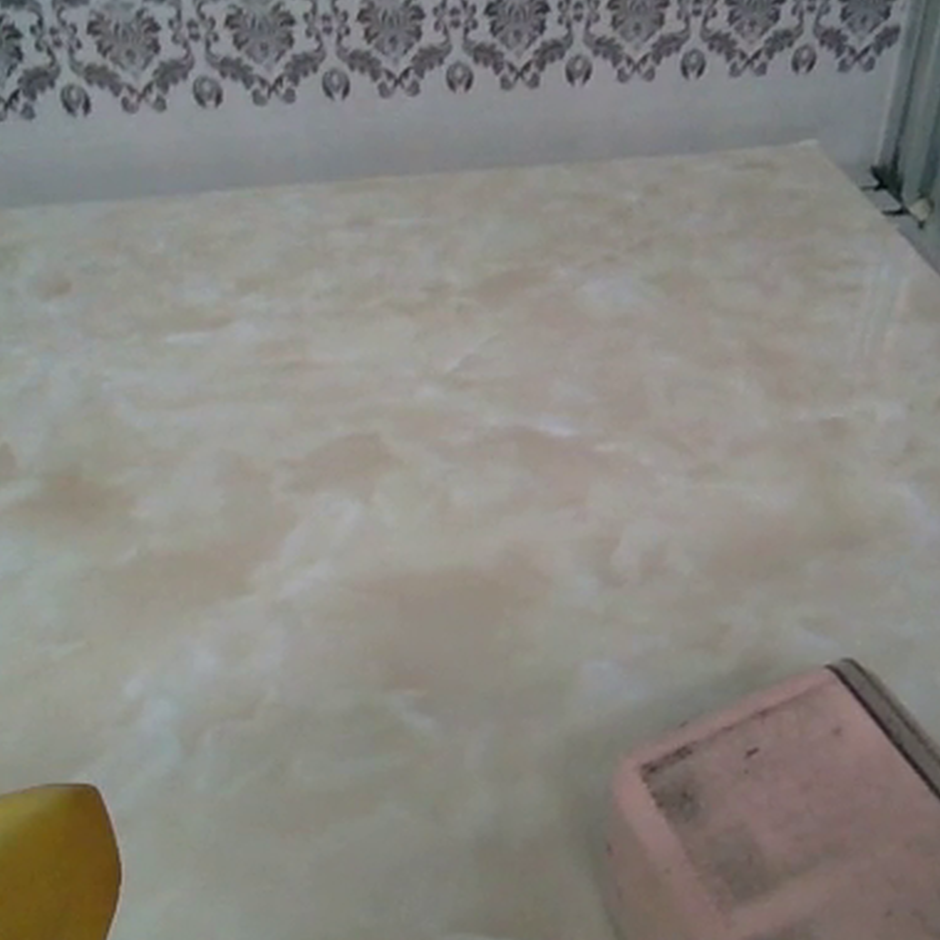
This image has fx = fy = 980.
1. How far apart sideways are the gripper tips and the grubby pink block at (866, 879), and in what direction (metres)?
0.044 m to the right
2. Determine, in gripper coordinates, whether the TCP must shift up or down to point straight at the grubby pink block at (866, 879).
down
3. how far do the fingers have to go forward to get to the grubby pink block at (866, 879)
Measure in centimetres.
4.4 cm
